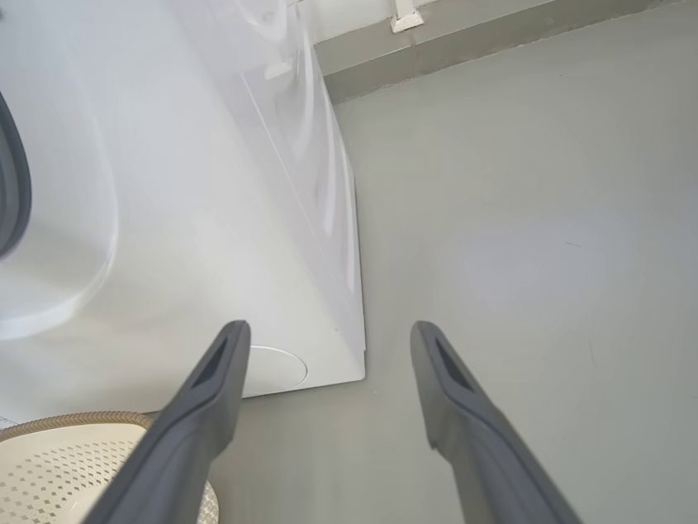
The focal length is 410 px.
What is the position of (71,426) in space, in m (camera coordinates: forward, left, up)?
(0.363, 0.266, -0.159)

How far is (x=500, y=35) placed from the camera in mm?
776

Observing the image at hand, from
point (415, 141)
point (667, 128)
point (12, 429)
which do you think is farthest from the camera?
point (415, 141)

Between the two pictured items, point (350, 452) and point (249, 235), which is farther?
point (350, 452)

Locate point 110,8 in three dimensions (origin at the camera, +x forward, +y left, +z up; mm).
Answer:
(165, 103, 111)

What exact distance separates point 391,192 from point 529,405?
0.364 metres

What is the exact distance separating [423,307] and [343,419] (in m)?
0.160

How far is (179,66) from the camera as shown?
18.4cm

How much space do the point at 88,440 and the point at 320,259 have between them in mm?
309

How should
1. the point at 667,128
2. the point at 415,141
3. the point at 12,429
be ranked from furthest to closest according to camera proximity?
the point at 415,141, the point at 667,128, the point at 12,429

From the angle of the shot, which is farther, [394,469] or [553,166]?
[553,166]

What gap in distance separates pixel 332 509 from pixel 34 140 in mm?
383

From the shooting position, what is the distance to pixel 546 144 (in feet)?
1.987

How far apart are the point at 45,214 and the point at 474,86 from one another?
2.341ft

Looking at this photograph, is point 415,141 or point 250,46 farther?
point 415,141

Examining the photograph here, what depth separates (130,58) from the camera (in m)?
0.181

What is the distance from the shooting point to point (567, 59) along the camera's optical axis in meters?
0.719

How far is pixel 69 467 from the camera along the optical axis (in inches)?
16.46

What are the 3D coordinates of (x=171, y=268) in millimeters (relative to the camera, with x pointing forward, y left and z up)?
(285, 129, -4)

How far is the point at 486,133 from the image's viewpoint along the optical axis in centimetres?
66.1

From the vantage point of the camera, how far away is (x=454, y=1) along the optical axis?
85.1cm

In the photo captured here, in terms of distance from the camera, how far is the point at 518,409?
0.384 meters

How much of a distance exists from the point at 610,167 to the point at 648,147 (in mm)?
57
